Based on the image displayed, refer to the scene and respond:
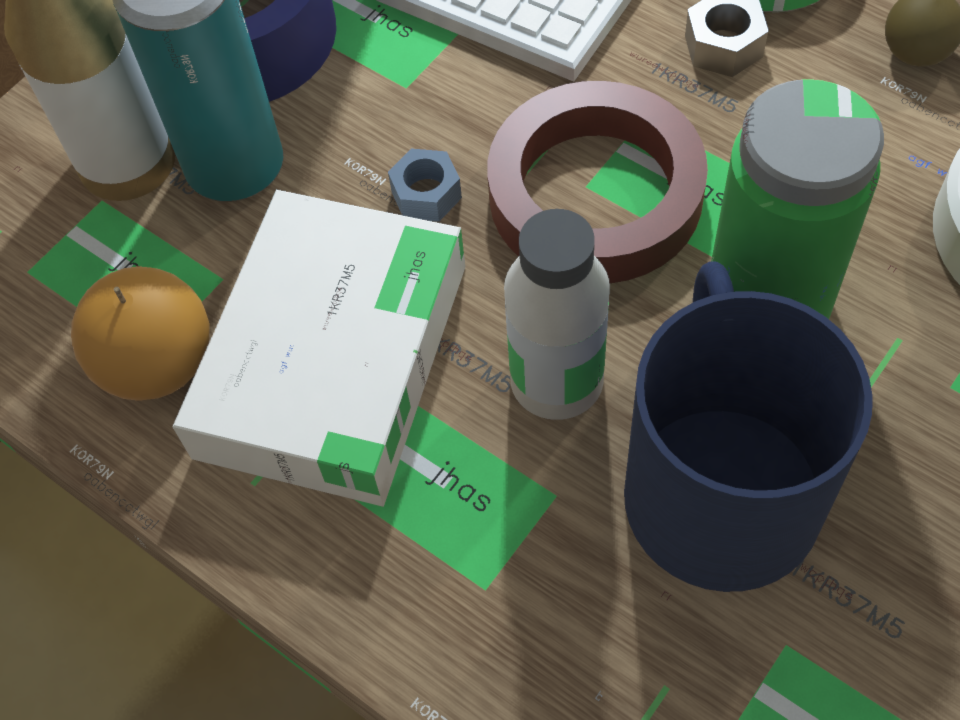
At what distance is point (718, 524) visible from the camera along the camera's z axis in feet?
1.631

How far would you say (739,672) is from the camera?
54.2cm

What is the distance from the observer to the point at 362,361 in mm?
583

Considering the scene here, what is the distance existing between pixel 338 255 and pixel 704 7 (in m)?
0.248

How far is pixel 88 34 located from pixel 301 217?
0.413ft

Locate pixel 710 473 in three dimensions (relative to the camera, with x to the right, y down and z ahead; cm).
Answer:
(10.3, 5.1, 58.2)

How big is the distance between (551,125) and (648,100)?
0.051 metres

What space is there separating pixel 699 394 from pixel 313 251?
192 mm

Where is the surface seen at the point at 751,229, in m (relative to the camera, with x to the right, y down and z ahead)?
(0.113, -0.054, 0.539)

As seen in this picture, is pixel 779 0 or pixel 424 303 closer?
pixel 424 303

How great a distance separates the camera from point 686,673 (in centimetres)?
54.3

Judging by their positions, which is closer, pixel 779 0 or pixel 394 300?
pixel 394 300

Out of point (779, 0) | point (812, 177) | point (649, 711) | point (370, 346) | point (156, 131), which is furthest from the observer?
point (779, 0)

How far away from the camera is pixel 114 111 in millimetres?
624

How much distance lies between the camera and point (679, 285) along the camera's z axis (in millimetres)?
636

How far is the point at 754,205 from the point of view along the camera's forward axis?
525 mm

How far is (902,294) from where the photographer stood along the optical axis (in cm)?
62.7
